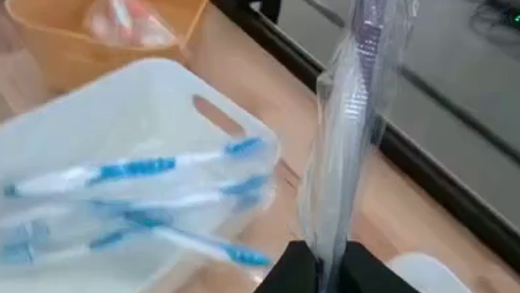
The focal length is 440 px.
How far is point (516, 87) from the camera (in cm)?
221.3
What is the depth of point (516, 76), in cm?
227.9
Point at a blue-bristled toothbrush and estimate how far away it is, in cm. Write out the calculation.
Position in the image: (78, 177)
Edge pixels: (4, 191), (267, 142)
Size in the image = sqrt((267 - 4)^2 + (191 - 142)^2) = 268 px
True size ≈ 17.9 cm
Distance from the camera = focal length * true size / size in the image = 440 * 17.9 / 268 = 29.4 cm
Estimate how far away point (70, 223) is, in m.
0.290
